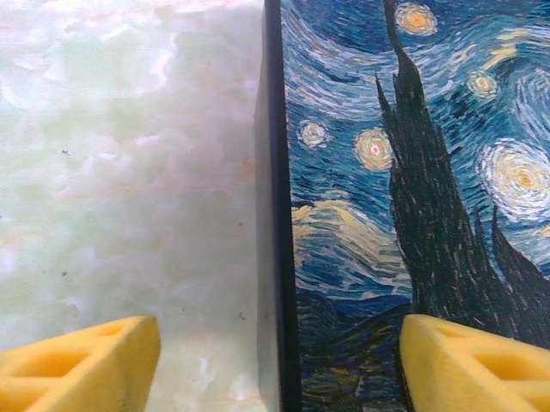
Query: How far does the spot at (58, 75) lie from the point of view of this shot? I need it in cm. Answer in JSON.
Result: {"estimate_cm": 19.9}
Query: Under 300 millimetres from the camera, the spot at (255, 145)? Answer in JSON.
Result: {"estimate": true}
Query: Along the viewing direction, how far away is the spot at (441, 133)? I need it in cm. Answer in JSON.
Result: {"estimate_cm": 11.9}
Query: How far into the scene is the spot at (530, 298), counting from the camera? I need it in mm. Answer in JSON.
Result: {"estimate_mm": 103}
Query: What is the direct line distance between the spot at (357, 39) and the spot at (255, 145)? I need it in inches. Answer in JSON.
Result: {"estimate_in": 3.5}
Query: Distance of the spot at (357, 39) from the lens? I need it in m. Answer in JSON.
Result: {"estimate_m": 0.129}
